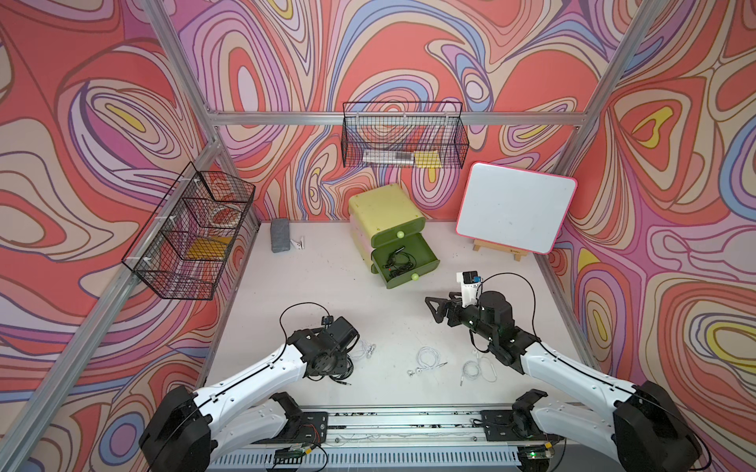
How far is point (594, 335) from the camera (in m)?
0.914
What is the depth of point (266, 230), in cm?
120.6
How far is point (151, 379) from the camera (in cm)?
70.5
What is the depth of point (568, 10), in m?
0.720
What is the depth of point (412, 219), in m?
0.925
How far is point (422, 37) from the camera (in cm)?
77.0
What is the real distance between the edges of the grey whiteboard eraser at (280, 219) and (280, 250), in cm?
14.6
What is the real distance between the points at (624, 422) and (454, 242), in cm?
78.3
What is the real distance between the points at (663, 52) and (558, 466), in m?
1.022
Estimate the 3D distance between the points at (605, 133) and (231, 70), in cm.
110.0
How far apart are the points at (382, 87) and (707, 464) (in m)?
1.021
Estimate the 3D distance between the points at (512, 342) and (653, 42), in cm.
80.6
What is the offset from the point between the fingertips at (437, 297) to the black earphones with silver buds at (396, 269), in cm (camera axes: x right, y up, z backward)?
-11.3, 7.2, -12.3
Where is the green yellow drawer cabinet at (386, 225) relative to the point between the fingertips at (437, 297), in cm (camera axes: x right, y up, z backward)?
-14.8, 21.2, -7.0
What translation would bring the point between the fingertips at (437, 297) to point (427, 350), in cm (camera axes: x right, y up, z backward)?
-2.5, -16.9, -3.9
